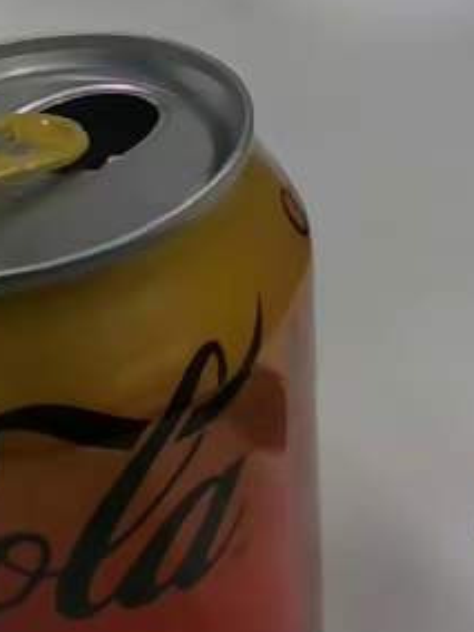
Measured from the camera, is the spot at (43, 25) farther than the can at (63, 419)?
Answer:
yes
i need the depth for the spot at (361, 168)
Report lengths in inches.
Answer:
12 inches
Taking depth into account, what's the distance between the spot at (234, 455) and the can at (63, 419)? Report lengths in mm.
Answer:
22 millimetres
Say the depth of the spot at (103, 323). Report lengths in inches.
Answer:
3 inches
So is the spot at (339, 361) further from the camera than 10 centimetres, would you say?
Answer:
yes
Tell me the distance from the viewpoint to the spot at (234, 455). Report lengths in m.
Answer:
0.10 metres
